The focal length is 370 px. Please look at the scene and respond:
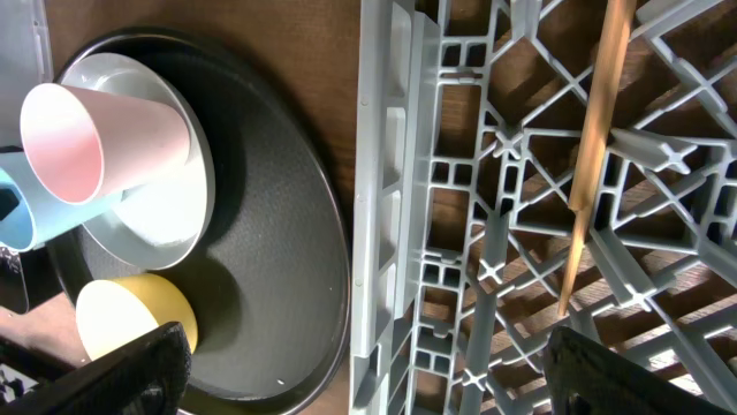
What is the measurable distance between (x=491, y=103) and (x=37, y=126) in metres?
0.298

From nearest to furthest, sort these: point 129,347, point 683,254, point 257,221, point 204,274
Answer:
1. point 129,347
2. point 683,254
3. point 257,221
4. point 204,274

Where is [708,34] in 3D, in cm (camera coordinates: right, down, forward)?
(16.6, -8.3, 18.0)

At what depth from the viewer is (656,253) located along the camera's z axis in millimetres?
205

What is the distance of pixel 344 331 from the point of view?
284 millimetres

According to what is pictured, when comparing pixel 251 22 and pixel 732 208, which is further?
pixel 251 22

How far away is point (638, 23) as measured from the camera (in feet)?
0.573

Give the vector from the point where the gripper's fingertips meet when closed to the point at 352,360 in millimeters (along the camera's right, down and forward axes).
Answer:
(-6, 40, 86)

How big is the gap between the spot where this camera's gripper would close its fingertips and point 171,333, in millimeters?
46

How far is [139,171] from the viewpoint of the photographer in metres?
0.265

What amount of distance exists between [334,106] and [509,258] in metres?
0.155

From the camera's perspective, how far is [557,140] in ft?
0.691

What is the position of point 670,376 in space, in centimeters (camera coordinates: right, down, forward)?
(18.4, 10.2, 22.3)

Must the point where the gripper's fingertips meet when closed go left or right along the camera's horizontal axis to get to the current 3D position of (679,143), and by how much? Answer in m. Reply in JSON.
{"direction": "right", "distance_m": 0.109}

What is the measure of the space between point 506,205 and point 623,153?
6.9 cm

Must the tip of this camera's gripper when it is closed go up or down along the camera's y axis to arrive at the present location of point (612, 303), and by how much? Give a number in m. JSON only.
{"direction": "down", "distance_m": 0.021}

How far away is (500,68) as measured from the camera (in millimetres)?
214

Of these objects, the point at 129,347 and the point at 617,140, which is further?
the point at 617,140

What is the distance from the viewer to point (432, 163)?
0.754ft

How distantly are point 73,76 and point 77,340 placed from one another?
336 mm

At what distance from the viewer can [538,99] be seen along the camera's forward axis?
0.211 m

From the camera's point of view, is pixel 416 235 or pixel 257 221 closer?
pixel 416 235

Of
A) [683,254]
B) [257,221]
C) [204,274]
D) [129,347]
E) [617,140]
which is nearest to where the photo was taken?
[129,347]

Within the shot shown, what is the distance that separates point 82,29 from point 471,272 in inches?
15.52

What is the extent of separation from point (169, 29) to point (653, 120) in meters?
0.318

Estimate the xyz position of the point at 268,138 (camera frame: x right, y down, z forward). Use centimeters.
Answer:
(-7.4, -5.2, 28.6)

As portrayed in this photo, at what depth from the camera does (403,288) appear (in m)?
0.215
